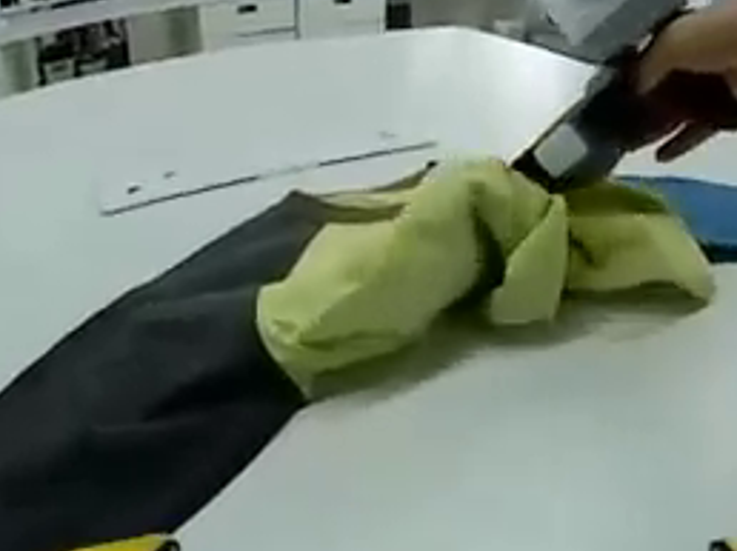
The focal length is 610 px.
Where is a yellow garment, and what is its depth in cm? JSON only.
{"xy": [401, 252], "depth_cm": 27.2}
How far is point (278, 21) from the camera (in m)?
2.17
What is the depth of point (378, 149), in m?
0.51
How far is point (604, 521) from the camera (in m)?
0.21
